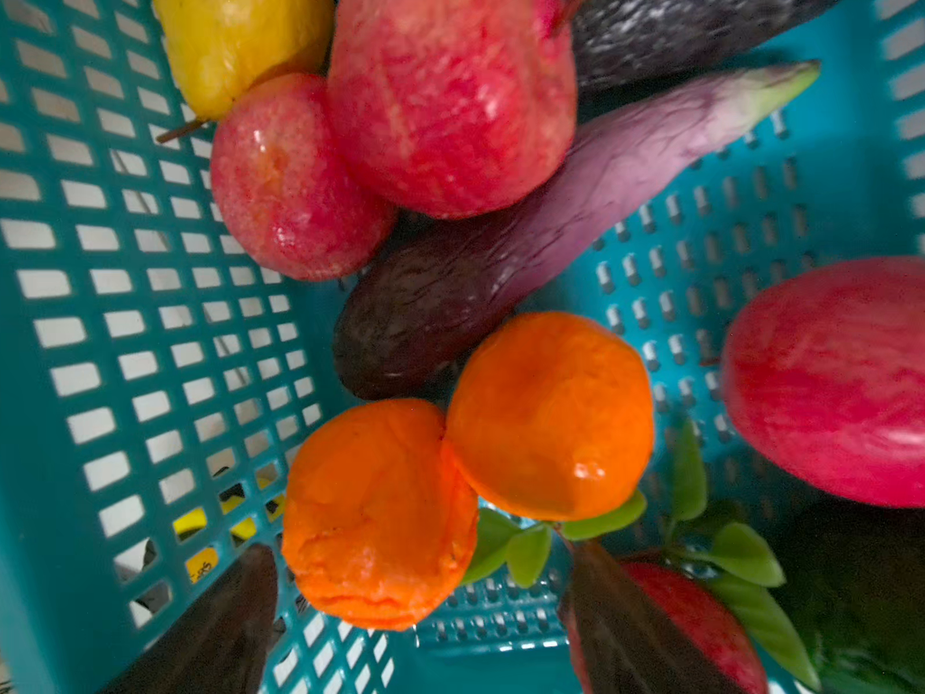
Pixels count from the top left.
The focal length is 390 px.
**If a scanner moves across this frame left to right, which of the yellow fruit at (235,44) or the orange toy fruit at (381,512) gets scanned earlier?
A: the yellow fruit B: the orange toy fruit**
A

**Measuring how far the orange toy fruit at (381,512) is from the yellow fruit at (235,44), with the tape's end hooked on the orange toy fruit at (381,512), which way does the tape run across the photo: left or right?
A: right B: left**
B

